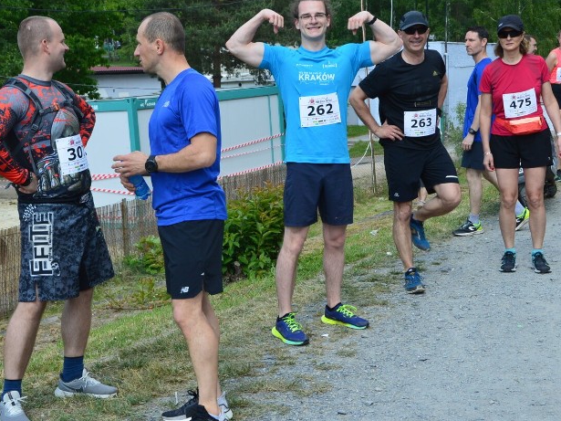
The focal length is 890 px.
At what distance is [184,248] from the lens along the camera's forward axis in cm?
427

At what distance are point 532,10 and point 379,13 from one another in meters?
16.8

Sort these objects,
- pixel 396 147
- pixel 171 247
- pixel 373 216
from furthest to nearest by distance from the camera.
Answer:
pixel 373 216 → pixel 396 147 → pixel 171 247

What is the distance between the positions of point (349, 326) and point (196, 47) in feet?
129

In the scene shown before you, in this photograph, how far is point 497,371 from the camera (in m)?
5.13

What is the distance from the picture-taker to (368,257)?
8533mm

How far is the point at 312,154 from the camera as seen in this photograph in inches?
232

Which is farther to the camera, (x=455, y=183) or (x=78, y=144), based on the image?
(x=455, y=183)

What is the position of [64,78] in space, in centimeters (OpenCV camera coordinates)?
(-1038, -635, 4285)

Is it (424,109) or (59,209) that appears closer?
(59,209)

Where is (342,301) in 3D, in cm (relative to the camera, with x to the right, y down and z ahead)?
(47, 69, 673)

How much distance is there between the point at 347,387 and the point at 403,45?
2.87 m

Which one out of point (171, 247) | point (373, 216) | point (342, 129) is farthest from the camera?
point (373, 216)

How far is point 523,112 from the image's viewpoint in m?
7.37

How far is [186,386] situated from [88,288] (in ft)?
2.55

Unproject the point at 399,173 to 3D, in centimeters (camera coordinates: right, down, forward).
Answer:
(94, -29, 703)

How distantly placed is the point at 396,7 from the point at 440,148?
6271 cm

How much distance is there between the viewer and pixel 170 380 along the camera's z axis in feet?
16.7

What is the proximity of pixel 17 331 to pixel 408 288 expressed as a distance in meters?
3.37

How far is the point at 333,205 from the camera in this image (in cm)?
597

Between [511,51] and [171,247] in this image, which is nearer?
[171,247]

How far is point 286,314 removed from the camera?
594cm

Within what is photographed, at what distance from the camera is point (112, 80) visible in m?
60.7
